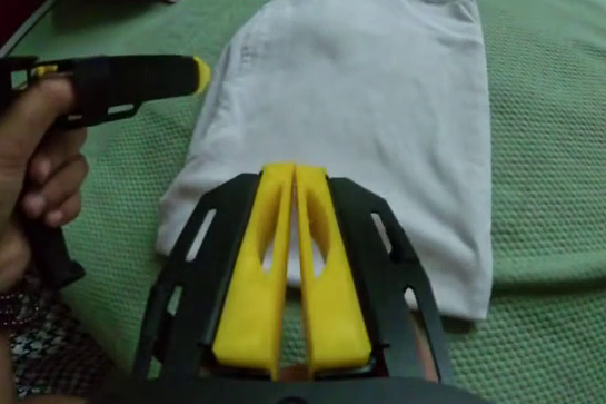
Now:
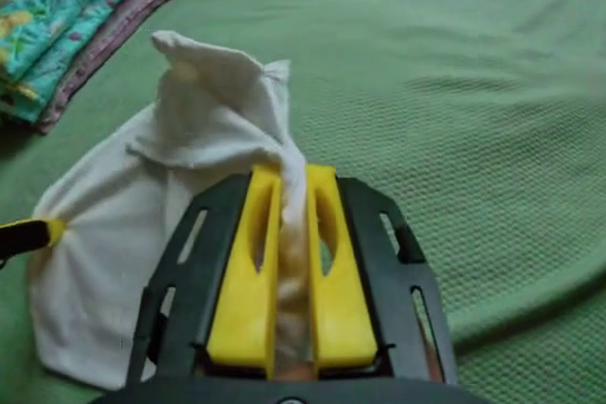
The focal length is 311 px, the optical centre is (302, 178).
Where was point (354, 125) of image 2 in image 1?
[532, 61]
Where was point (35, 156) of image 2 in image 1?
[160, 21]
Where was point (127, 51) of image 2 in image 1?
out of view
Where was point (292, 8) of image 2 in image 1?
out of view
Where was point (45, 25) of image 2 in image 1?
out of view
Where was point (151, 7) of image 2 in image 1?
out of view
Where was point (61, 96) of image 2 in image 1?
out of view
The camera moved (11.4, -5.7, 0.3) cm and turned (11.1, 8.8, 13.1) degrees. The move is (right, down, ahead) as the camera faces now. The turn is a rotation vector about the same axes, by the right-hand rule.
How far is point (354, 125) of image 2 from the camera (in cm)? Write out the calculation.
In image 1: (532, 61)
Lens distortion: too large to triangulate
Depth ≈ 30.8 cm
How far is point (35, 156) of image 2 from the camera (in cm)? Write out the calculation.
In image 1: (160, 21)
Lens distortion: too large to triangulate
Depth ≈ 39.3 cm
